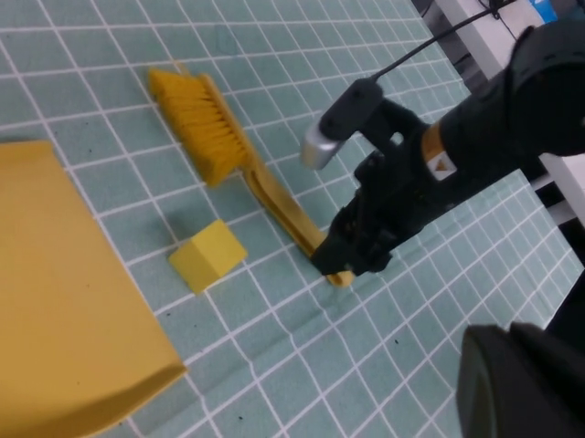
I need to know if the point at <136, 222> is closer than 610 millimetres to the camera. yes
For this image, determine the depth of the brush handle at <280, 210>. approx. 484 millimetres
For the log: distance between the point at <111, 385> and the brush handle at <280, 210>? approx. 208 millimetres
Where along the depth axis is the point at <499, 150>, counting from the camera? approx. 345 millimetres
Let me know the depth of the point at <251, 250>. approx. 460 millimetres
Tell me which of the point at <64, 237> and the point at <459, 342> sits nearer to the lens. the point at <64, 237>
